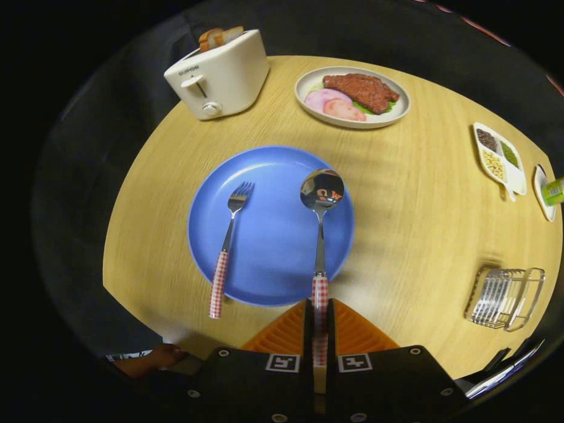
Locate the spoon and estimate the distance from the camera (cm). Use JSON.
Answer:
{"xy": [320, 196], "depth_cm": 18.5}

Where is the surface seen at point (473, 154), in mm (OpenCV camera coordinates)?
(330, -128, 217)

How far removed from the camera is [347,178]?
0.828ft

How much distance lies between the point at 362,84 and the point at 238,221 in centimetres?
34.1

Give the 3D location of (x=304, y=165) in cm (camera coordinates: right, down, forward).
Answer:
(2.8, -6.9, 25.5)

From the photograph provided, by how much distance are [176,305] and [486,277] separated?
466 millimetres

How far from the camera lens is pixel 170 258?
0.897 feet

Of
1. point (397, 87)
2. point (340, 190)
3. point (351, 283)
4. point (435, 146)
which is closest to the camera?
point (340, 190)

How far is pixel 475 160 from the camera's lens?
0.213 meters

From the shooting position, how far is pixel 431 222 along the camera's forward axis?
0.209 m

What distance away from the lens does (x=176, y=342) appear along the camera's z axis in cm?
23.9

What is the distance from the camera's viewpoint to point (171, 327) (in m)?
0.248

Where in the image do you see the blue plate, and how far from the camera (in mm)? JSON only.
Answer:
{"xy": [272, 251], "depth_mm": 237}

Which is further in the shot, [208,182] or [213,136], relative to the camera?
[213,136]

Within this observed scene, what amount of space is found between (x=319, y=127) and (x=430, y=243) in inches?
10.06

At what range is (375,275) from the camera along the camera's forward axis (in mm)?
209

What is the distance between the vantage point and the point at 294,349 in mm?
74

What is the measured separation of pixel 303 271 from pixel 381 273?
0.096 metres

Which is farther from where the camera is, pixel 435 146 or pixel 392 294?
pixel 435 146
